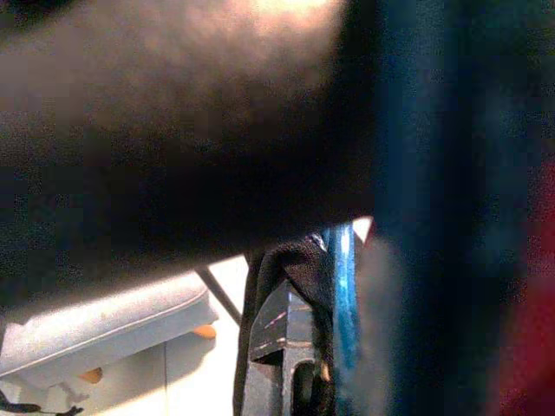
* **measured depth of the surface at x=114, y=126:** 5 centimetres.
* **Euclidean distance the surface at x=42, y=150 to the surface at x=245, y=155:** 3 centimetres.
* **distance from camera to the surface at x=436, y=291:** 6 centimetres.
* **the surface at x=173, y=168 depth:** 6 centimetres.
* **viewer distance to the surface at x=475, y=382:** 6 centimetres.
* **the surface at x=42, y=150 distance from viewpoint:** 5 centimetres.
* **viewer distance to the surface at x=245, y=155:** 6 centimetres.
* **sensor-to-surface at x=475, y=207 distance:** 6 centimetres.
